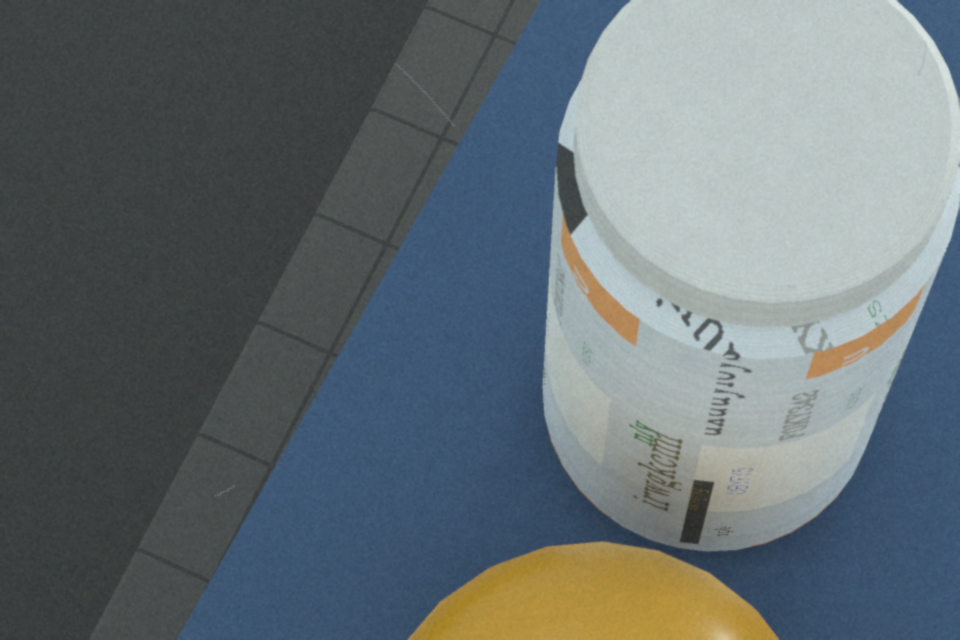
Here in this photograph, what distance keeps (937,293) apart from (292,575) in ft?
0.483

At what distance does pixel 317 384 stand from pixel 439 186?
349mm

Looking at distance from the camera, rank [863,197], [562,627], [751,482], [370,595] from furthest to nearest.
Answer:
[370,595], [751,482], [562,627], [863,197]

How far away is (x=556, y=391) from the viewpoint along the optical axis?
530mm

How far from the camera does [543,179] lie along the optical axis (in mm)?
588

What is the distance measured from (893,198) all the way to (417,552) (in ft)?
0.521

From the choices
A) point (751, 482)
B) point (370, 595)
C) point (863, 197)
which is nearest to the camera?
point (863, 197)

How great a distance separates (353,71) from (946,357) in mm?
1114

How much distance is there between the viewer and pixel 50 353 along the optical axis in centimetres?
159.7

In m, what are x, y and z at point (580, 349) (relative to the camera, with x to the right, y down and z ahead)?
(0.018, 0.005, 0.490)

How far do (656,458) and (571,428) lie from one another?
3.0 cm

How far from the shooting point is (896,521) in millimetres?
560

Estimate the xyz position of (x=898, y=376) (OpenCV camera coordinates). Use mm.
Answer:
(87, 12, 571)

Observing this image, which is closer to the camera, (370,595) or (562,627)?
(562,627)

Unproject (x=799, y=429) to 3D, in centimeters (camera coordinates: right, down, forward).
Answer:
(5.6, 1.9, 48.6)

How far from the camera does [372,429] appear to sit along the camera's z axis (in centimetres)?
56.7

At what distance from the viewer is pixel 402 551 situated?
1.830ft

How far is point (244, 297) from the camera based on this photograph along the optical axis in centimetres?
160.9

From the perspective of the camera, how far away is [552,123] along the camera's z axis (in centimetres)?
59.2

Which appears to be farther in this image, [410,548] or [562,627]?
[410,548]

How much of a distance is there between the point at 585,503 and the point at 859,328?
0.125m

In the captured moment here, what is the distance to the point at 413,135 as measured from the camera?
963mm

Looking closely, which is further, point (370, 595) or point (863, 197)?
point (370, 595)
